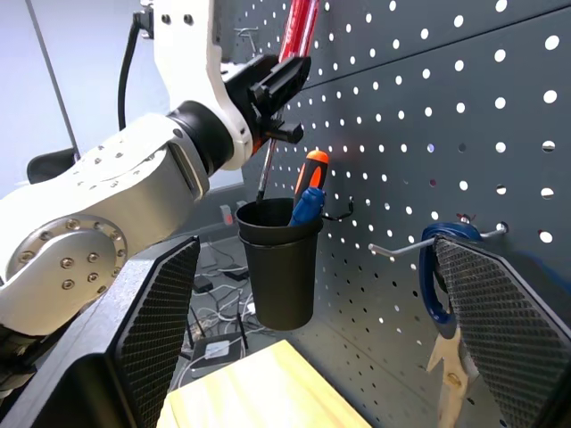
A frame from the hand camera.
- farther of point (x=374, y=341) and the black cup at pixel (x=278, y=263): Point (x=374, y=341).
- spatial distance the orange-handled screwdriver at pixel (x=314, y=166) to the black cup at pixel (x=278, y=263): 3.4 in.
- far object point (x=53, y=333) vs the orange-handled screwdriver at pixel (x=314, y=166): The orange-handled screwdriver at pixel (x=314, y=166).
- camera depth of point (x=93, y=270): 6.6 in.
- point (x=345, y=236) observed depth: 13.6 in.
